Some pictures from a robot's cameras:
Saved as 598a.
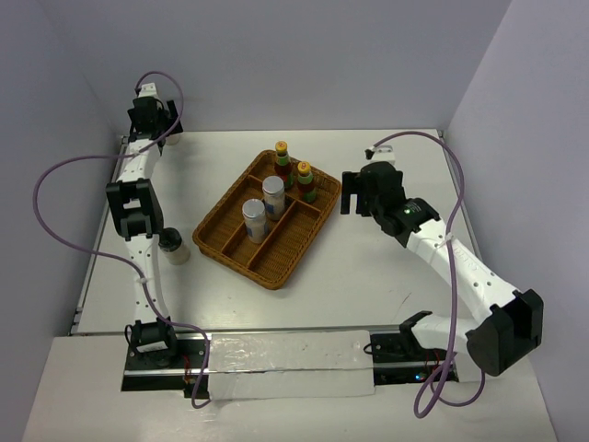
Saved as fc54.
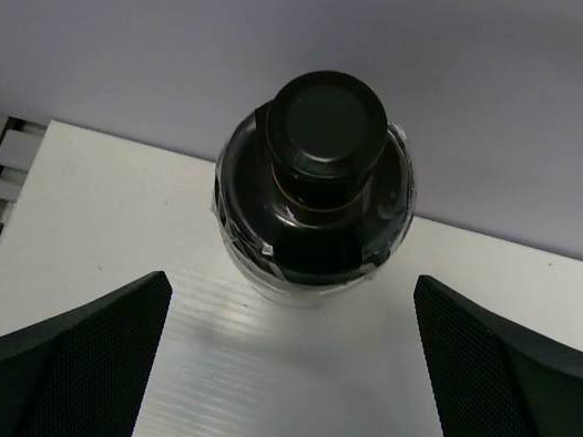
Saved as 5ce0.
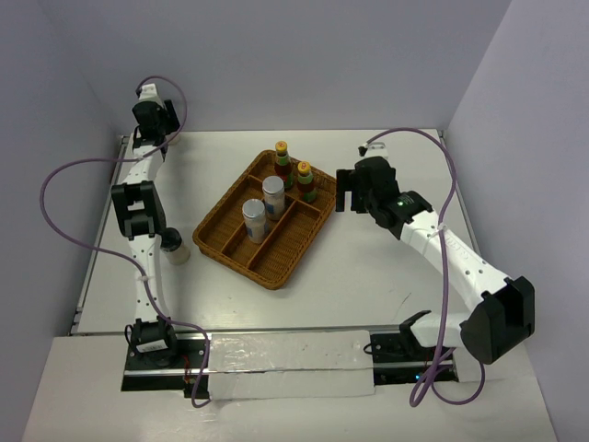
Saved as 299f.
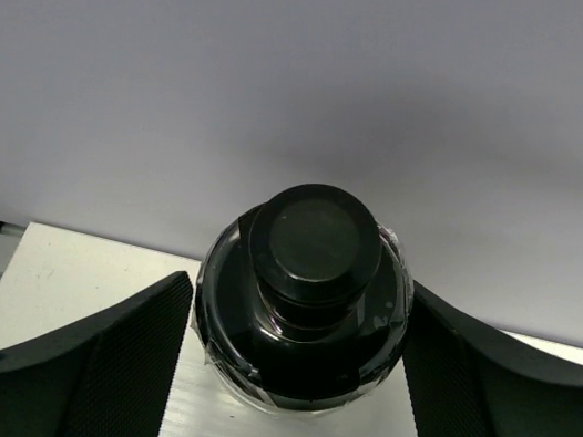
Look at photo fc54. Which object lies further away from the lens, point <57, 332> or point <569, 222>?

point <569, 222>

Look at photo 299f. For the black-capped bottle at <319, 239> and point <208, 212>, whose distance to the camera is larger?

point <208, 212>

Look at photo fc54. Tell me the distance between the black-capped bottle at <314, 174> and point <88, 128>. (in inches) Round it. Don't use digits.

seven inches

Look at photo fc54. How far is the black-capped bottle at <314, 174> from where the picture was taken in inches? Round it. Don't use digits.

three inches

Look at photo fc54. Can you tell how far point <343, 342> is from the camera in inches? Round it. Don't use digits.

eight inches

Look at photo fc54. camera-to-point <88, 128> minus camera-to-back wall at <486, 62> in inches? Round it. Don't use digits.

five inches

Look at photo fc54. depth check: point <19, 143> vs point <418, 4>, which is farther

point <19, 143>

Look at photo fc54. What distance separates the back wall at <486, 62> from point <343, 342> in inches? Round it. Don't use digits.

six inches

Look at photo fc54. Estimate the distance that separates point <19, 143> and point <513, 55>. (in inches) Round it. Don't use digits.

nine inches

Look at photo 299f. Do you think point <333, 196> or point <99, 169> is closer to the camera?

point <333, 196>

